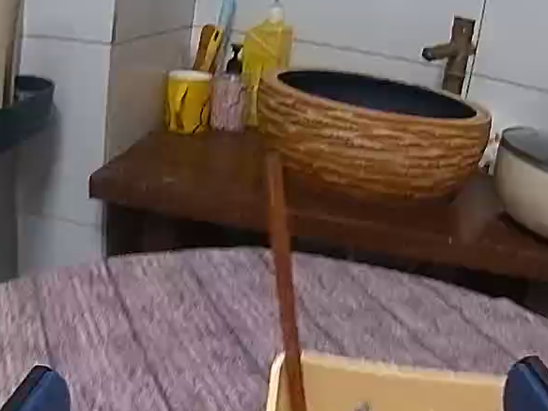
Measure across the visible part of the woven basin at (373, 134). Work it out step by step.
Actual size ≈ 34.1 cm
Opposite edges: (255, 113), (477, 162)
Apparent size = sqrt((477 - 255)^2 + (162 - 113)^2) = 227 px
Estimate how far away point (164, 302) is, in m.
0.517
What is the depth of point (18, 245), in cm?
93.4
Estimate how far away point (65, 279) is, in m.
0.518
